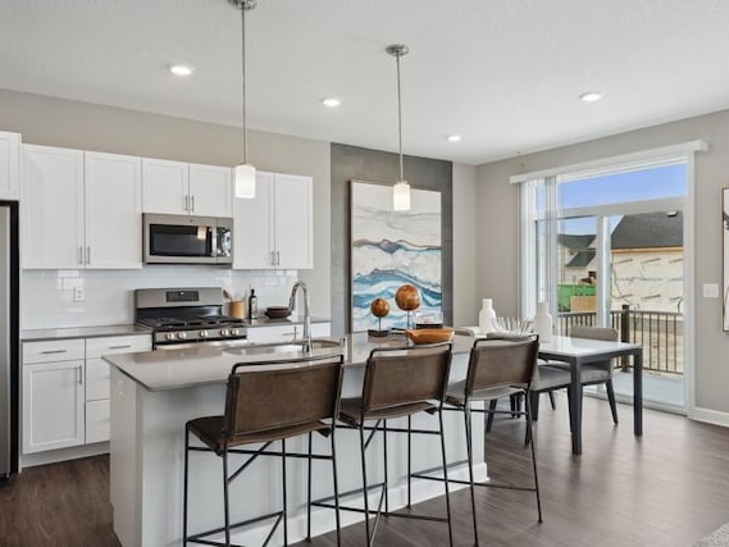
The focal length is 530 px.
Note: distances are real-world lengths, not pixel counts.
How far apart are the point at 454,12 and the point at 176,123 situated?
2818mm

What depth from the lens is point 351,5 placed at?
9.08ft

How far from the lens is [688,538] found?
2629 mm

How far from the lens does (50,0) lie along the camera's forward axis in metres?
2.68

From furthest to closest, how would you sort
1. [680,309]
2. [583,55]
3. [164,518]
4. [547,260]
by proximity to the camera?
1. [547,260]
2. [680,309]
3. [583,55]
4. [164,518]

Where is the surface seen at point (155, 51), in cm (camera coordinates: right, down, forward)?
(-132, -140, 331)

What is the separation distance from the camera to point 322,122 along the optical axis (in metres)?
4.87

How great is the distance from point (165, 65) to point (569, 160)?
4.23 m

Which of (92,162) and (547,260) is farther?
(547,260)

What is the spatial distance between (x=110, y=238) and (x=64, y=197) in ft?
1.42

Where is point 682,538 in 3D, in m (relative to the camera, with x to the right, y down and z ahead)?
(1.56, 1.30, 2.63)

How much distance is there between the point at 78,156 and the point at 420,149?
11.5 ft

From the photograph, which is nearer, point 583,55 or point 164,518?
point 164,518

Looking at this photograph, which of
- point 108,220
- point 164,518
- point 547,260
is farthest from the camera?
point 547,260

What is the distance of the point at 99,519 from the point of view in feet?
9.30

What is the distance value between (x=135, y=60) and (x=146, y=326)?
194cm

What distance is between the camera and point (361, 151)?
584cm

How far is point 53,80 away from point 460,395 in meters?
3.53

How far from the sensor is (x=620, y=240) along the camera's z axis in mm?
5501

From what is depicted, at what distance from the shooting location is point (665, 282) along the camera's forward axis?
5187mm

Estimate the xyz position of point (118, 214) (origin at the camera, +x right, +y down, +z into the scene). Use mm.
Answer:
(-1920, -460, 4090)

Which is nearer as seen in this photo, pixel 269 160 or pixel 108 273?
pixel 108 273

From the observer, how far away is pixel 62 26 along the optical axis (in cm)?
295
